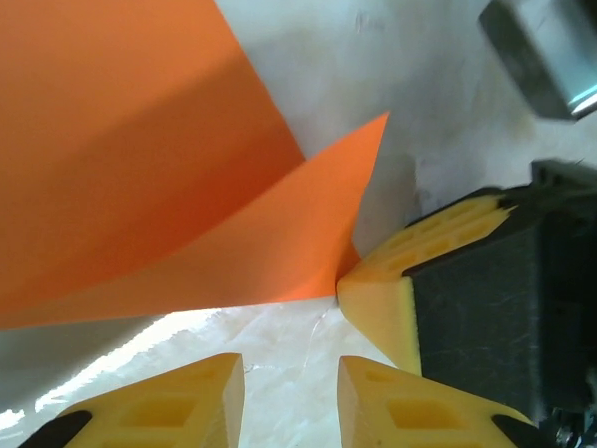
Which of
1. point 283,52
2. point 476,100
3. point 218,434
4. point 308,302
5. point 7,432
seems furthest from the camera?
point 476,100

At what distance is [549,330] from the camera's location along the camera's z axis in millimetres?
105

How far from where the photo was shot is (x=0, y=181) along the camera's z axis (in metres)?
0.08

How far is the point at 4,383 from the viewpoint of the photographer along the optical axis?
0.09m

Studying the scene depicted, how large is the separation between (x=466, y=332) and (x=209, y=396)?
75 millimetres

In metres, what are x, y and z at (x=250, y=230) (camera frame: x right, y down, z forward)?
(-0.015, 0.002, 0.121)

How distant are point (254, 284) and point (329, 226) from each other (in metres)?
0.03

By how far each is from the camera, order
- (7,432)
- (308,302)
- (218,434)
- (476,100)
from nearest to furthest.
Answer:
(218,434), (7,432), (308,302), (476,100)

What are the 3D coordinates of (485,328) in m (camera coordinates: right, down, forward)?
(0.051, 0.029, 0.108)

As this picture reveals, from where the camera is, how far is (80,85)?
8.9 cm

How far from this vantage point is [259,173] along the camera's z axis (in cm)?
12.1

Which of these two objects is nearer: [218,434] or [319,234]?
[218,434]

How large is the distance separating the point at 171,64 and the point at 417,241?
0.09 m

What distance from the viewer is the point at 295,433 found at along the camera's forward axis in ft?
0.49

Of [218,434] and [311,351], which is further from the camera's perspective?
[311,351]

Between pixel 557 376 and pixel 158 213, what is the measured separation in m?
0.12

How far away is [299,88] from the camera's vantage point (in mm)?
125

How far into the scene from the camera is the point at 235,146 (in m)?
0.12

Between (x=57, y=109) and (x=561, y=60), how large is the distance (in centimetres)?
12.6

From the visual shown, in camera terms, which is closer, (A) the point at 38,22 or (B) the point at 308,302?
(A) the point at 38,22

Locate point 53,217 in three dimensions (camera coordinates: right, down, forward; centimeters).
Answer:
(-5.7, -0.2, 9.0)

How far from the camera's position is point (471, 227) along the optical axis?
4.73 inches
